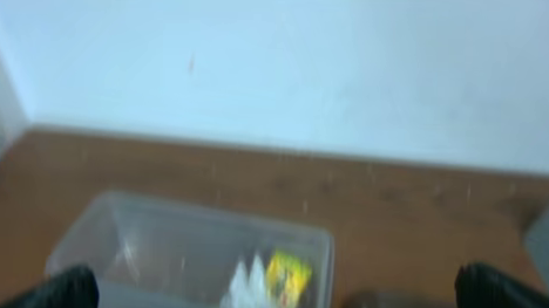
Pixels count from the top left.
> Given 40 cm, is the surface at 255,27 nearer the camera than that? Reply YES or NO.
NO
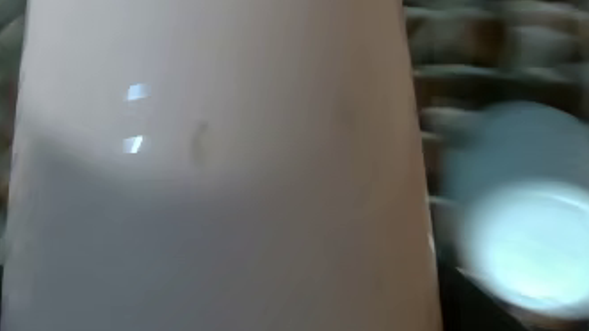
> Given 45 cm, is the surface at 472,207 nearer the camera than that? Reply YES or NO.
YES
